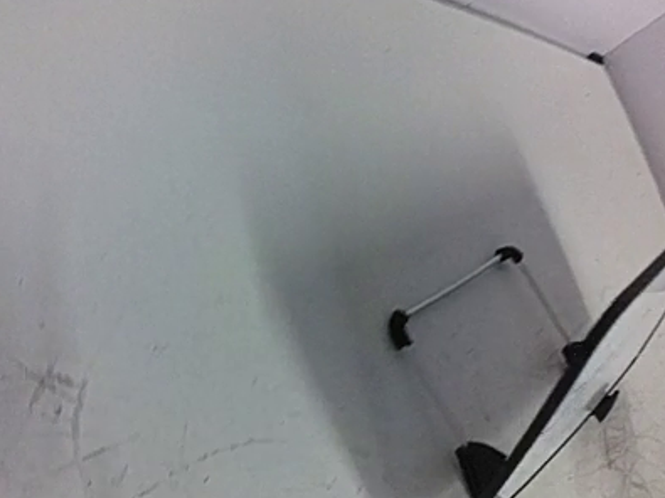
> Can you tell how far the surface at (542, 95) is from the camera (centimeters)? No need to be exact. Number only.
63
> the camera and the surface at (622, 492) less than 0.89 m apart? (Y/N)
Y
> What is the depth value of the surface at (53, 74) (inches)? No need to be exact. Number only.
12
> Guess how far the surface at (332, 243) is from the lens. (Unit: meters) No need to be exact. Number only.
0.38
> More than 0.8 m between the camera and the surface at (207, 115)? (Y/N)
N
